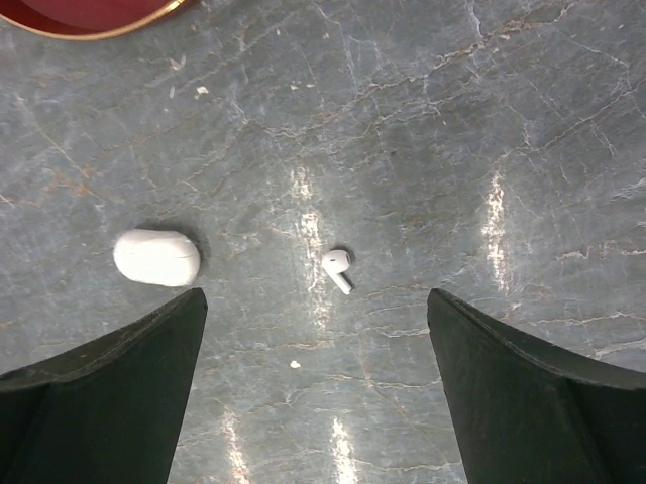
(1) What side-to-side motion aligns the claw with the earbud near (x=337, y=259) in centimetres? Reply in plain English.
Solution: For the fingers to line up with the earbud near (x=337, y=259), the hand should shift 1.3 cm right.
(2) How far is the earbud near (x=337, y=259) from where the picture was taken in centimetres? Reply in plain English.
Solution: Along the camera's viewing axis, the earbud near (x=337, y=259) is 25.1 cm out.
